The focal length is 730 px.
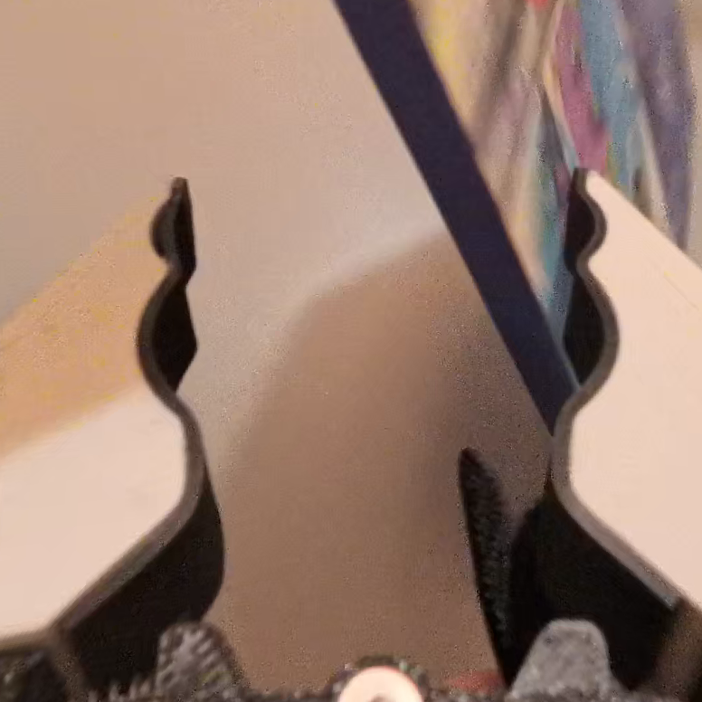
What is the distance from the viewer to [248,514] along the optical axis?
0.770ft

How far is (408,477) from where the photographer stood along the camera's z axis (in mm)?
238

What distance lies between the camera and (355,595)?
222 millimetres

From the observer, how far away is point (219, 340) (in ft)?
0.869

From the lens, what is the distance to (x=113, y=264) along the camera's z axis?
0.348ft

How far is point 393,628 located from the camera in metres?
0.218

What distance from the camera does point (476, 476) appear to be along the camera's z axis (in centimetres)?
23.5

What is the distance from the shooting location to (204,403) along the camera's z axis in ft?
0.831
